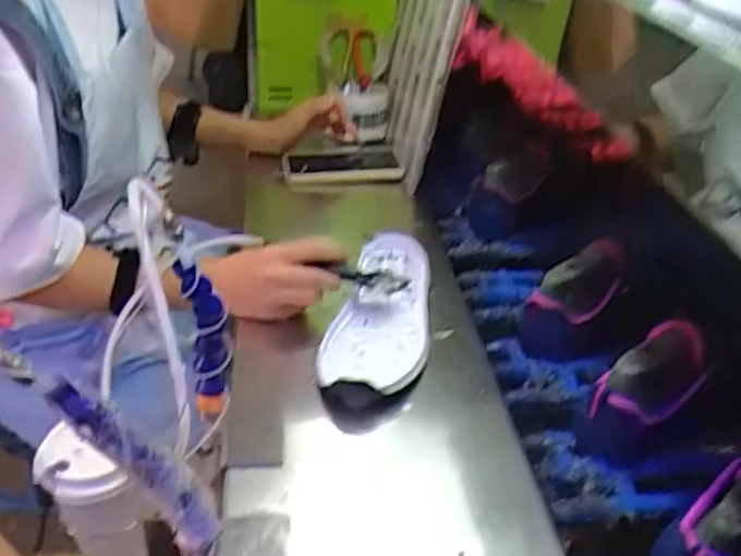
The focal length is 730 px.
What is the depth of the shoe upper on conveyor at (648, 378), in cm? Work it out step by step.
Endpoints: (589, 417), (696, 326)
Actual size ≈ 12.2 cm
Size in pixels = √((696 - 589)² + (417 - 326)²) = 140 px
Distance from the camera = focal length · actual size / size in pixels = 730 · 12.2 / 140 = 63.6 cm
